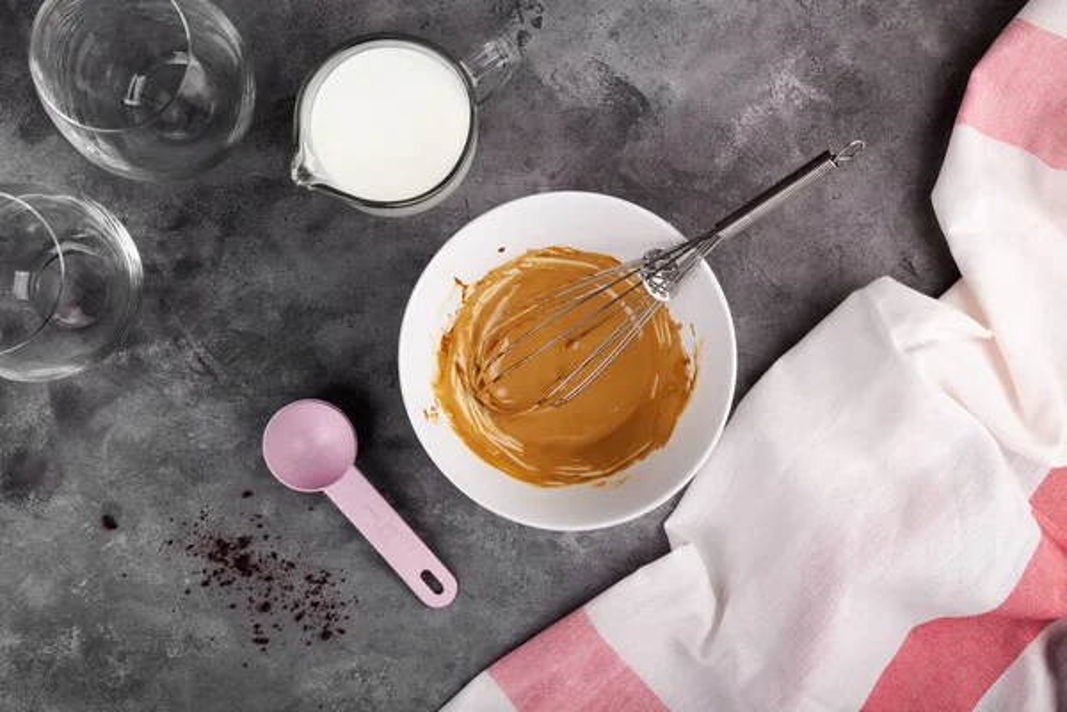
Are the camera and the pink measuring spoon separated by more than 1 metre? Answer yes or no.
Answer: no
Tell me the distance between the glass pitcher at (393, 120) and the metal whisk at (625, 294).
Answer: around 0.127 metres
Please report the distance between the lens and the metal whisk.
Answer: around 0.632 metres
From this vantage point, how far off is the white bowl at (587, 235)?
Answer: around 0.643 metres
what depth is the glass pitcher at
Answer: around 0.635 metres
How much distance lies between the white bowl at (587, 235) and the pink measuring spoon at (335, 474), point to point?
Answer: around 0.159 metres
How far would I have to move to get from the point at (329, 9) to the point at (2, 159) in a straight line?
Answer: around 0.168 metres
